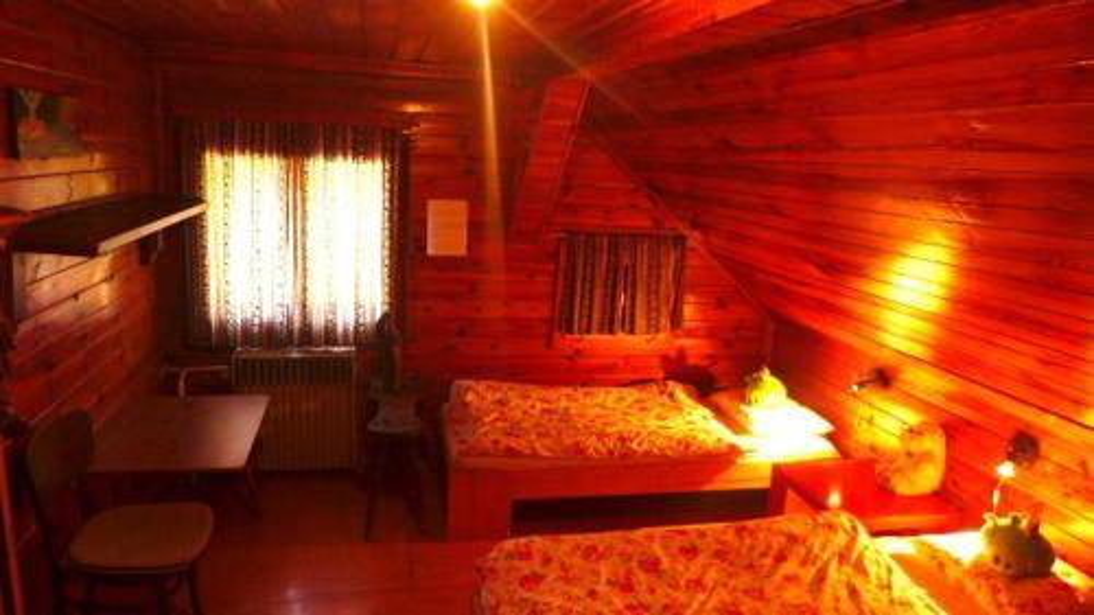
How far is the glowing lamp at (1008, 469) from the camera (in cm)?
307.0
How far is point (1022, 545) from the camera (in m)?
2.807
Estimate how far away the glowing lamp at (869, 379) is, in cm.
402.7
